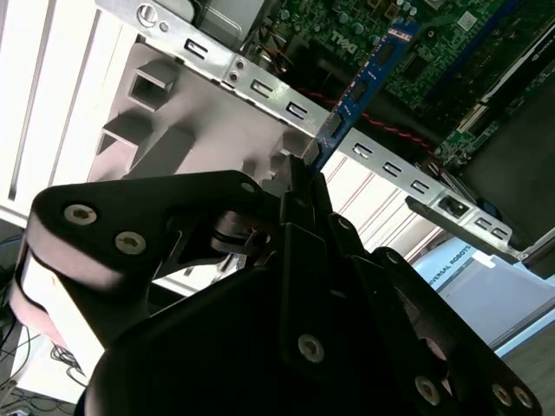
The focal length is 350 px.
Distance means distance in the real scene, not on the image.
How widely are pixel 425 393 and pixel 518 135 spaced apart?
0.341m

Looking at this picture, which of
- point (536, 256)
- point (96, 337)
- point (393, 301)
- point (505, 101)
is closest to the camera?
point (96, 337)

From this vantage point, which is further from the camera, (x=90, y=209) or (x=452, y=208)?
(x=452, y=208)

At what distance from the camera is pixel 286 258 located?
0.087 metres

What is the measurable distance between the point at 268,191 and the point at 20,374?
233.5 centimetres

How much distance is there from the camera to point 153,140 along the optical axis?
37.0 cm

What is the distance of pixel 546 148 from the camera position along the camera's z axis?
0.290 m

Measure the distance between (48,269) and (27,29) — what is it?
14.10 inches

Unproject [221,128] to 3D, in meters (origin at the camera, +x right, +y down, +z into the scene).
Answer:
(-0.058, -0.081, 0.362)

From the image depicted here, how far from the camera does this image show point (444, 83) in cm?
31.2

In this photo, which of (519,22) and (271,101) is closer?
(271,101)

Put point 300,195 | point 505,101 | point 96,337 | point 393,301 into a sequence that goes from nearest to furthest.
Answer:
point 96,337
point 393,301
point 300,195
point 505,101

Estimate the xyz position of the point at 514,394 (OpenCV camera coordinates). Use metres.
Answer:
(0.060, 0.048, 0.085)

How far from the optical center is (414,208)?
0.842 feet

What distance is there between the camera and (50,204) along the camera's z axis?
0.075m

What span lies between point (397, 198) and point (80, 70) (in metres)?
0.368

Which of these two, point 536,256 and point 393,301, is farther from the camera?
point 536,256

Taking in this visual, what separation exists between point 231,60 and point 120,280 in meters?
0.137

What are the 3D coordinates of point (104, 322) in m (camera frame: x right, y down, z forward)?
(-0.034, 0.024, 0.068)

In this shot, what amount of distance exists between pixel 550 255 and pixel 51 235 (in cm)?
29.3

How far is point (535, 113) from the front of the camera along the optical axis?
12.44 inches

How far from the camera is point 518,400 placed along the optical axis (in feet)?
0.274

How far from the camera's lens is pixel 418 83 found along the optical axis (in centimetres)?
32.4
